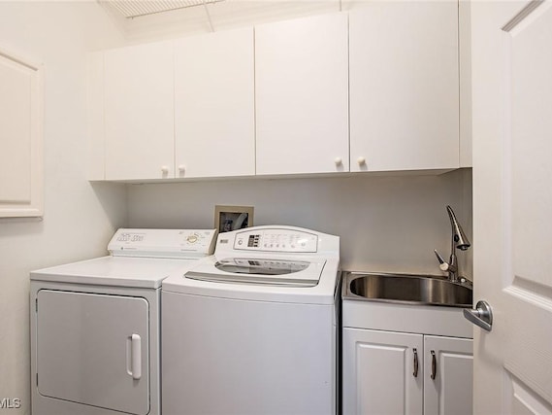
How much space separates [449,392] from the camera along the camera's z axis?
1.19 metres

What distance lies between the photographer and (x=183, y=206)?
6.69ft

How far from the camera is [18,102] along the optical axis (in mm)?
1296

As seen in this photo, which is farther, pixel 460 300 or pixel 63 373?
pixel 460 300

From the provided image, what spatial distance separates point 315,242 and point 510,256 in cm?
95

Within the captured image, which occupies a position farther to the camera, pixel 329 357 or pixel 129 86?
pixel 129 86

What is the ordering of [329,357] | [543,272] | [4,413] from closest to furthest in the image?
[543,272], [329,357], [4,413]

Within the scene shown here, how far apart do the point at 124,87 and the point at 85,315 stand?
124 cm

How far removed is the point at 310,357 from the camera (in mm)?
1040

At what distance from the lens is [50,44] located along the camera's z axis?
1484 millimetres

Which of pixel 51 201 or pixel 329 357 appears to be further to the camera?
pixel 51 201

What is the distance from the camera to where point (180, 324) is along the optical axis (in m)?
1.16

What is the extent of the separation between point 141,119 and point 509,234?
1.72 m

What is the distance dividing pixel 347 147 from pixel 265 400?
113 cm

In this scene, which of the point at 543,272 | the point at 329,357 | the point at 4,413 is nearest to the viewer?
the point at 543,272

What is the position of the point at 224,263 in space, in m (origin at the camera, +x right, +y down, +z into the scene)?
(-0.26, 0.29, 1.47)

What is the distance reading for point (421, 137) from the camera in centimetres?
136

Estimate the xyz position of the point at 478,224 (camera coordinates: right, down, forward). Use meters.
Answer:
(0.57, 0.05, 0.85)

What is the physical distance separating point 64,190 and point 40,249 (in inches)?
13.3

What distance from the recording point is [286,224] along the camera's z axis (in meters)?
1.89

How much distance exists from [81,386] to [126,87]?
1.55 meters

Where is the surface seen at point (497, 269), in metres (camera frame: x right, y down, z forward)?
(0.57, 0.16, 0.78)

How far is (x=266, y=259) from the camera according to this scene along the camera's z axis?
1597 millimetres
